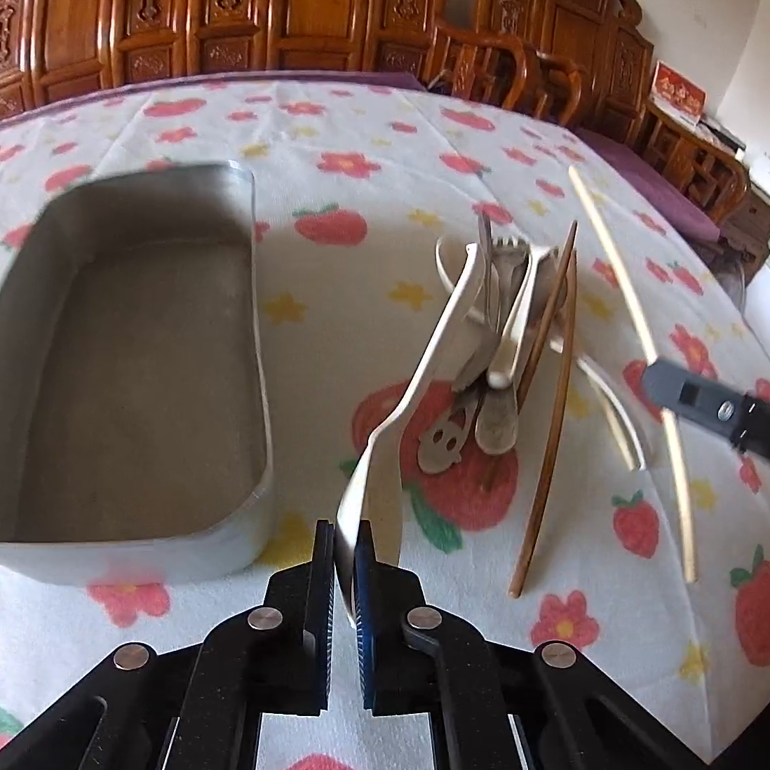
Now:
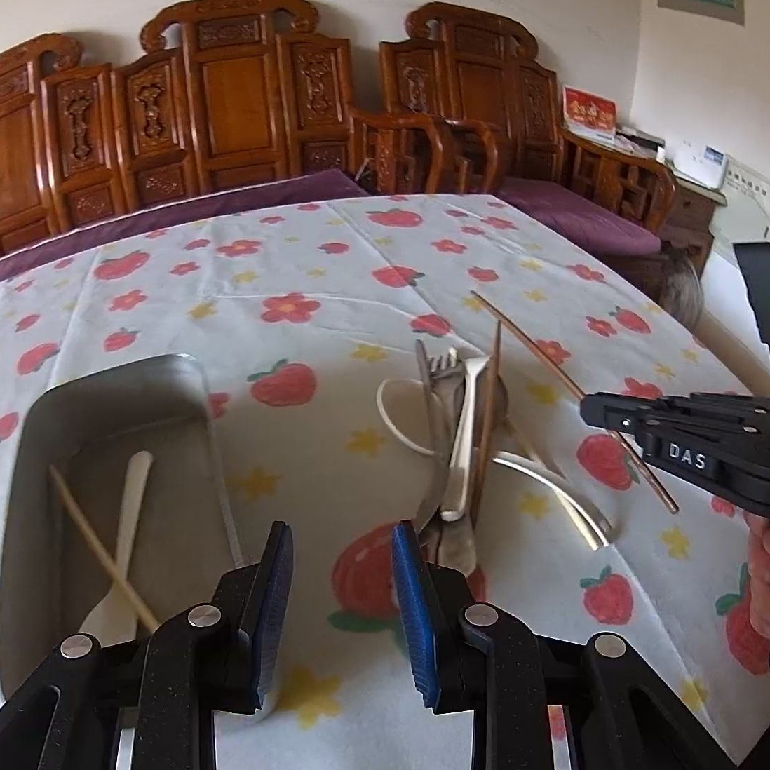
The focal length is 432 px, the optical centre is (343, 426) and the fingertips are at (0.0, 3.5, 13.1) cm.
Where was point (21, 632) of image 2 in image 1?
out of view
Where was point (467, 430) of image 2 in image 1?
[524, 307]
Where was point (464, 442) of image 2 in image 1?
[519, 316]
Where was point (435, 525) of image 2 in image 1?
[476, 391]
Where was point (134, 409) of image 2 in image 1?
[167, 220]
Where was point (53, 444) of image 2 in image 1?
[65, 246]
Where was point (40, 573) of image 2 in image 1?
[18, 371]
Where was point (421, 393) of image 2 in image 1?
[481, 259]
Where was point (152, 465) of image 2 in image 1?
[172, 279]
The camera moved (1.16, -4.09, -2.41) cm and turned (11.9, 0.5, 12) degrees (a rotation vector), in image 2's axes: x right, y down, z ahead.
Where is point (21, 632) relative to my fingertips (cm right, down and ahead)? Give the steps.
Same point in image 1: out of view, so can't triangulate
Depth by eye ≈ 14.1 cm
Right of the camera ≈ -14.9 cm
Down from the camera ≈ 9.5 cm
Offset = (right, down, depth) - fingertips = (-14.9, 9.5, 14.1) - (0.0, 3.5, 13.1) = (-14.9, 6.0, 1.0) cm
Between the fingers? no
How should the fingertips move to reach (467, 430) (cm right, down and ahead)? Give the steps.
Same point in image 1: (524, 307)
Lens distortion: too large to triangulate
Depth by eye ≈ 24.6 cm
Right of the camera ≈ 7.3 cm
Down from the camera ≈ 0.2 cm
Offset = (right, down, depth) - fingertips = (7.3, 0.2, 24.6) - (0.0, 3.5, 13.1) = (7.3, -3.3, 11.5) cm
Between the fingers? no
